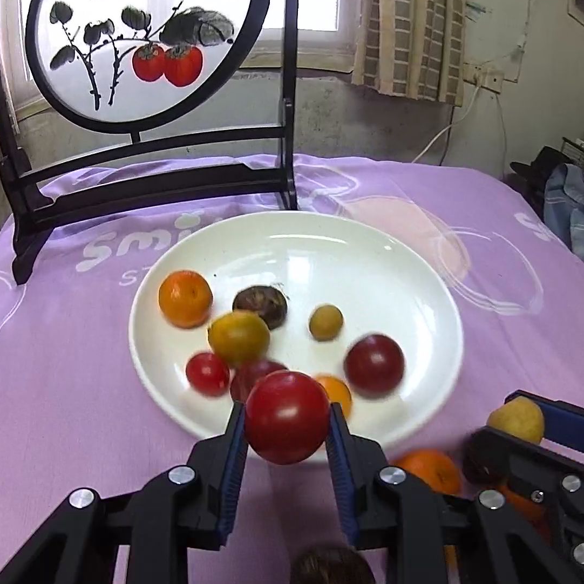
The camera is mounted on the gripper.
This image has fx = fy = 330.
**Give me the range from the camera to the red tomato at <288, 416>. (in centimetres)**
10.3 centimetres

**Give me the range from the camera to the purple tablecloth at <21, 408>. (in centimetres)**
20.1 centimetres

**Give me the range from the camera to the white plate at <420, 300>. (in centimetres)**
27.4 centimetres

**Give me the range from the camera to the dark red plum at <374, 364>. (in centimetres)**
20.1 centimetres

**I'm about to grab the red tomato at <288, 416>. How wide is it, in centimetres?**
2.8 centimetres

